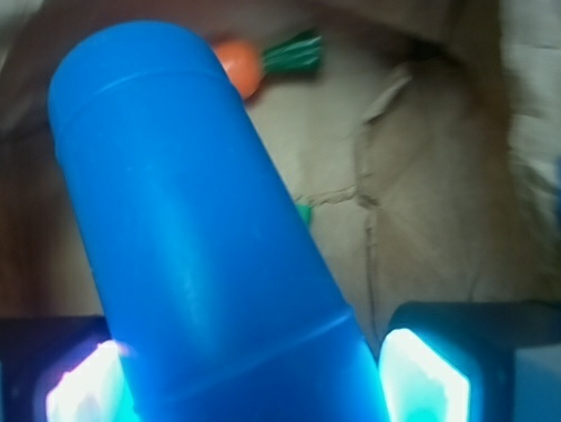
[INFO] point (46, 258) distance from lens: 191 millimeters
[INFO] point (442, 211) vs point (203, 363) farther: Point (442, 211)
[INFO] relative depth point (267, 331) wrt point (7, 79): -77 millimeters
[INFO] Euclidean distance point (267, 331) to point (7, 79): 164 millimeters
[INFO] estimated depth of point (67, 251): 192 millimeters
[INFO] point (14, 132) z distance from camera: 187 millimeters
